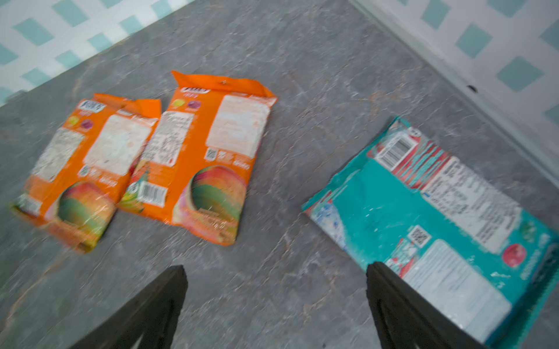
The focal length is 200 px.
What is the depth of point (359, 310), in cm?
16.4
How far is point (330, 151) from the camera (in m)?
0.213
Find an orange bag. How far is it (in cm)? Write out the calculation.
Location: (187, 189)
Opposite edges: (175, 224), (230, 78)
Apparent size = sqrt((230 - 175)^2 + (224 - 78)^2) = 156 px
Physical size ≈ 16.3 cm
Depth = focal length * physical size / apparent size = 200 * 16.3 / 156 = 20.9 cm
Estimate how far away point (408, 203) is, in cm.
16.6
